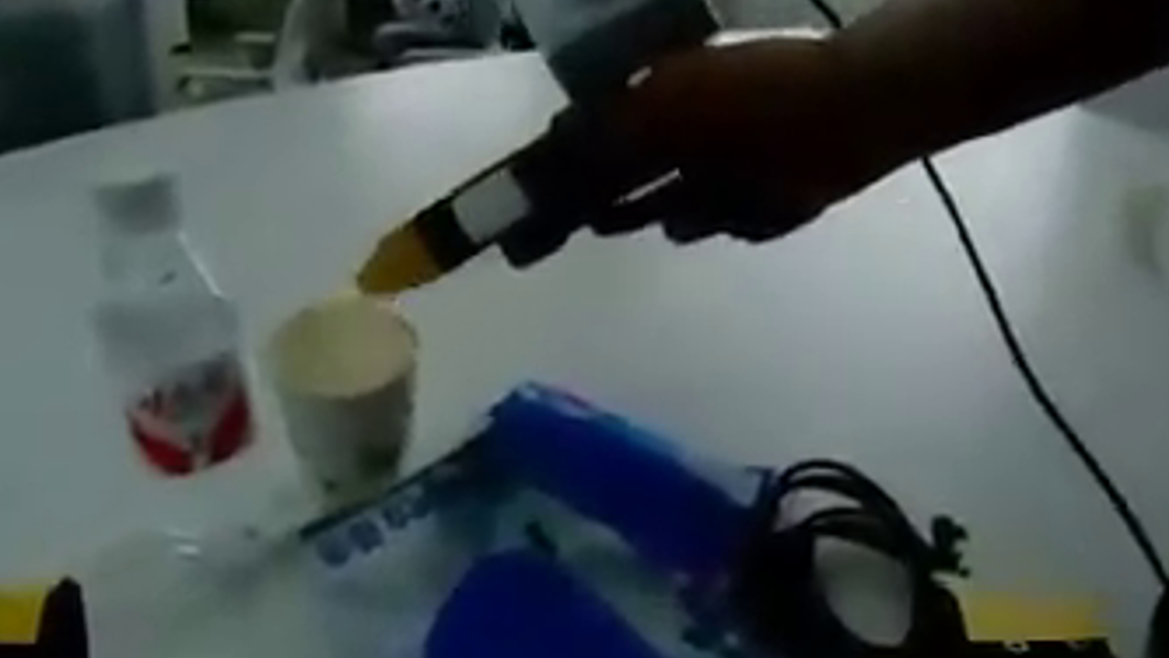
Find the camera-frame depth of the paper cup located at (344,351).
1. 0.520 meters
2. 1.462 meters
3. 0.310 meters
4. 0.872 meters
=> 3
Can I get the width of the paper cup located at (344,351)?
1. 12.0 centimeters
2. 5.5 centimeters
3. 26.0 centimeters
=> 2
